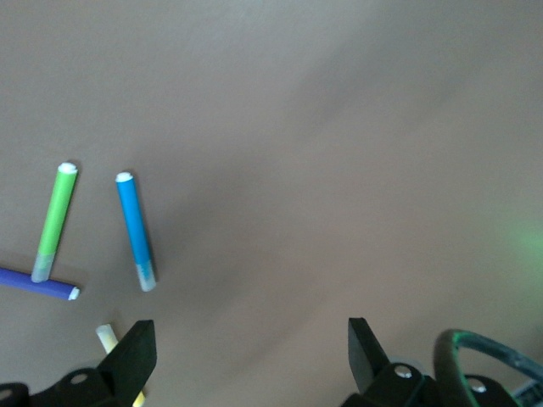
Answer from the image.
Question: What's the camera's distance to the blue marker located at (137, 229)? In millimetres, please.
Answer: 333 mm

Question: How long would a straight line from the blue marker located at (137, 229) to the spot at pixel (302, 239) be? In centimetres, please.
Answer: 18 cm

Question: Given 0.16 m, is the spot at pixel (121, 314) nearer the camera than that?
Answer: no

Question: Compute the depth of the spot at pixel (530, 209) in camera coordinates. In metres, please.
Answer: 0.41 m

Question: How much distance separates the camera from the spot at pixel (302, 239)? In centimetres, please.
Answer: 38 cm

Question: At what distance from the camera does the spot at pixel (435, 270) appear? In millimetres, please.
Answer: 425 mm

